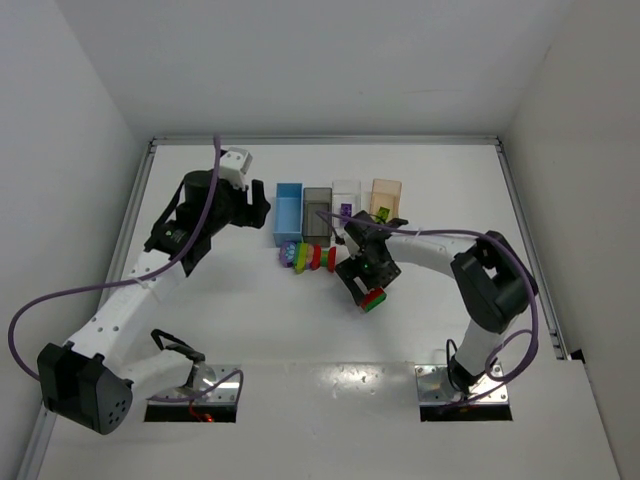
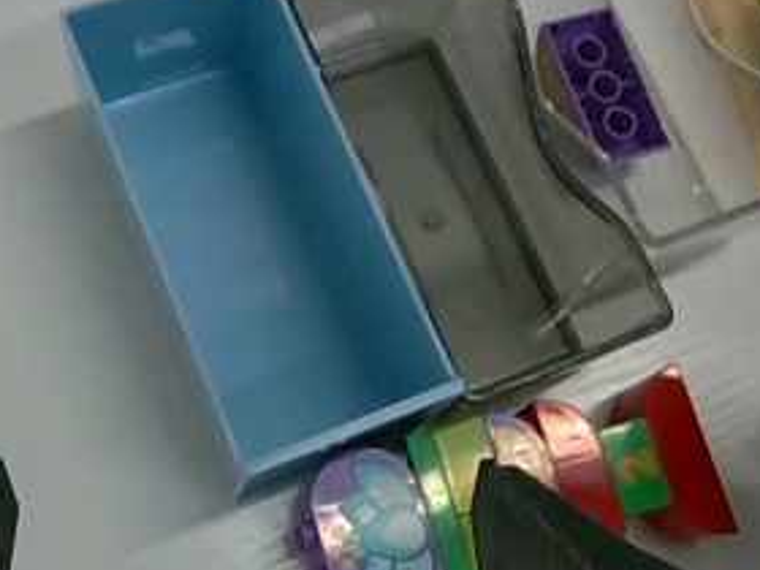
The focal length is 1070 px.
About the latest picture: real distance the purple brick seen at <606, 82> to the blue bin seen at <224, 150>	15.4 centimetres
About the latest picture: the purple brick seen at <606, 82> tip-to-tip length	6.3 centimetres
